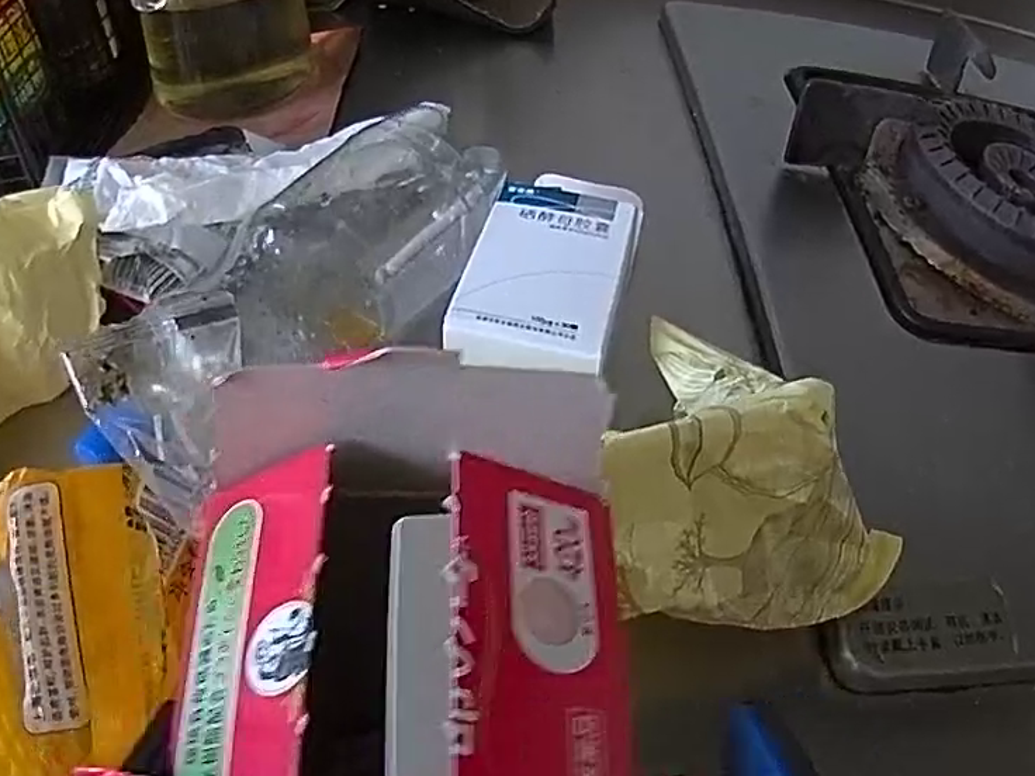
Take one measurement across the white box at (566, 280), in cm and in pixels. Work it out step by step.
True size ≈ 4.5 cm
Edge pixels: (470, 255), (619, 295)
Size in pixels = √((619 − 470)² + (295 − 255)²) = 154 px
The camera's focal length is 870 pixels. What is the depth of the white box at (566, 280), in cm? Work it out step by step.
Distance from the camera = focal length × true size ÷ size in pixels = 870 × 4.5 ÷ 154 = 25.4 cm
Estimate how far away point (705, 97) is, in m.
0.362
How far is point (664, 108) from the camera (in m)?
0.376
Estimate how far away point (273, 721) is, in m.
0.090
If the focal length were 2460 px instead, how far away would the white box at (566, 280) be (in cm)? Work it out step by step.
Distance from the camera = focal length × true size ÷ size in pixels = 2460 × 4.5 ÷ 154 = 71.9 cm
